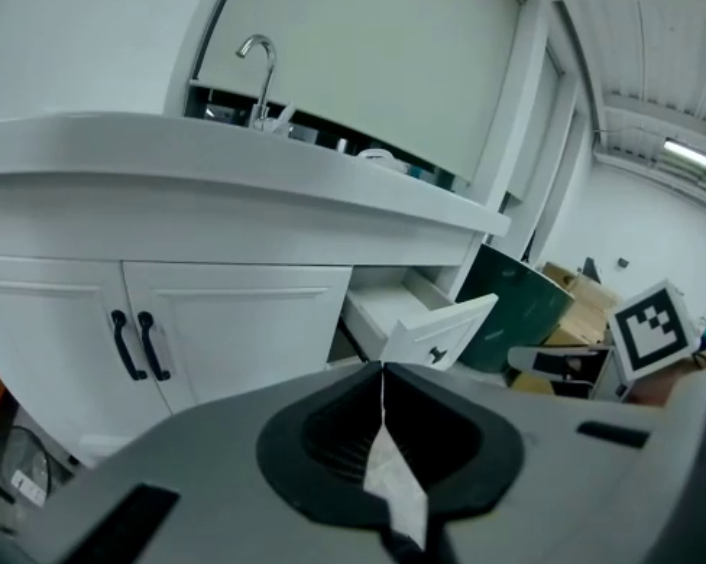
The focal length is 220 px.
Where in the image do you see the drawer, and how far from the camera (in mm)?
[431,330], 300 mm

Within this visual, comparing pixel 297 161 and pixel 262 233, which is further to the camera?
pixel 262 233

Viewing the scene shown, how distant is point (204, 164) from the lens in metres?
0.15

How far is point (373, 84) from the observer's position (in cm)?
71.2

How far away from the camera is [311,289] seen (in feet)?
1.04

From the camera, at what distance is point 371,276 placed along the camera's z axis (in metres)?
0.54

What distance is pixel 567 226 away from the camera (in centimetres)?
241.0

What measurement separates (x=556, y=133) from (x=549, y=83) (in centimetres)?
52.3

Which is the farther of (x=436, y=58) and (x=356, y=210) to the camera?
(x=436, y=58)

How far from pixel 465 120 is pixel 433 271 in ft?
3.66

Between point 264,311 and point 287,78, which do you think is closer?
point 264,311

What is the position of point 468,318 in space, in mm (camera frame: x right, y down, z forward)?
(207, 72, 366)

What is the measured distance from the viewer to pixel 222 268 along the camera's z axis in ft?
0.79

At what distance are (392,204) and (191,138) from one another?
217 millimetres

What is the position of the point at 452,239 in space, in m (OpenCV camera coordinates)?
(0.201, -0.085, 0.408)

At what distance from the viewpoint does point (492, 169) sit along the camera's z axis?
3.715 ft

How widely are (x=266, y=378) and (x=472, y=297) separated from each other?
89.5 cm

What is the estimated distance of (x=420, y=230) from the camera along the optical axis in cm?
35.2
